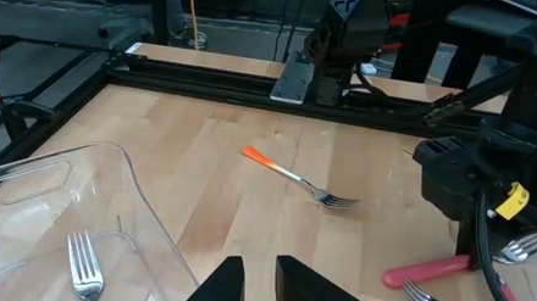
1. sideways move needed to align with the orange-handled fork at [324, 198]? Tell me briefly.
About 11.1 centimeters to the right, I think.
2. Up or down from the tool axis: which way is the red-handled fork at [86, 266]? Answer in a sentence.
Go down.
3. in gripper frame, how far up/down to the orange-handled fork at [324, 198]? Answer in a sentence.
You'd move 10.0 centimeters down.
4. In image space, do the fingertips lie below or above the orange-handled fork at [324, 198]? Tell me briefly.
The fingertips appear below the orange-handled fork at [324, 198] in the image.
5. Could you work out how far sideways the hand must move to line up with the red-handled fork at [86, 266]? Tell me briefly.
14.1 centimeters to the left, more or less.
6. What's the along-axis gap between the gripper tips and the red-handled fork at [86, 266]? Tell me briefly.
Around 23.9 centimeters to go.
